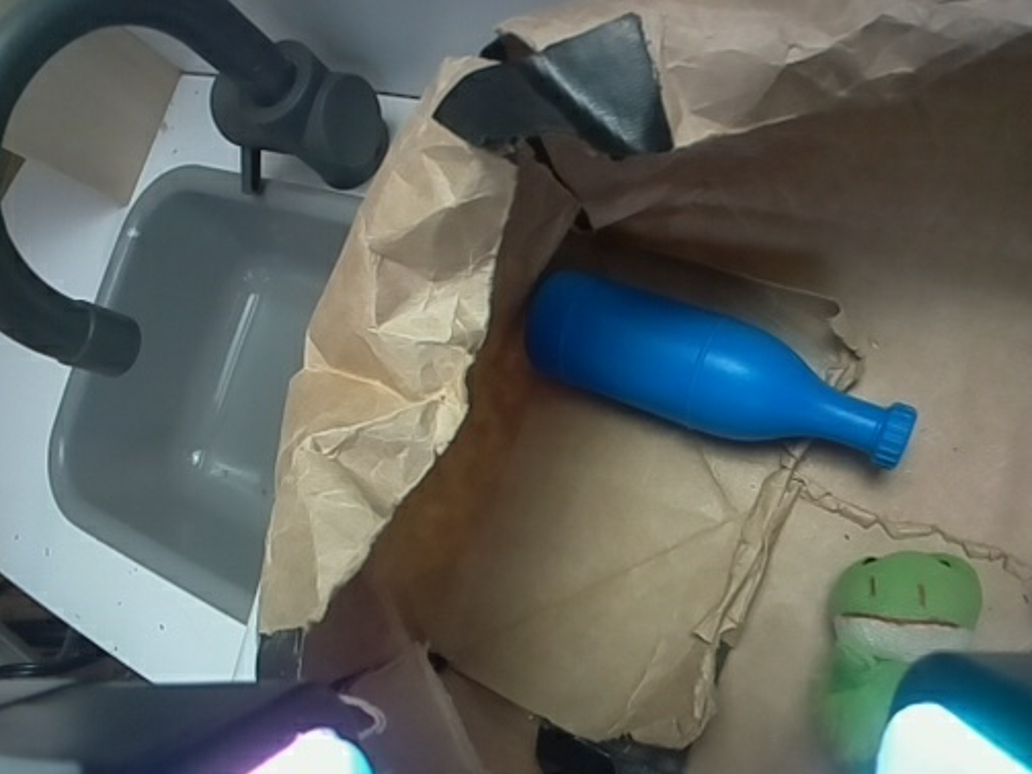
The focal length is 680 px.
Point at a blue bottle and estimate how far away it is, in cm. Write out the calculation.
Position in the image: (688, 364)
Edges: (530, 313), (907, 439)
Size in the image = sqrt((907 - 530)**2 + (439 - 313)**2) = 397 px
True size ~ 11.2 cm
Distance from the camera = focal length * true size / size in the image = 680 * 11.2 / 397 = 19.2 cm
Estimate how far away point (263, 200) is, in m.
0.297
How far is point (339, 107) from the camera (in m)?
0.254
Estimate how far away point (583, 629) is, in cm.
21.4
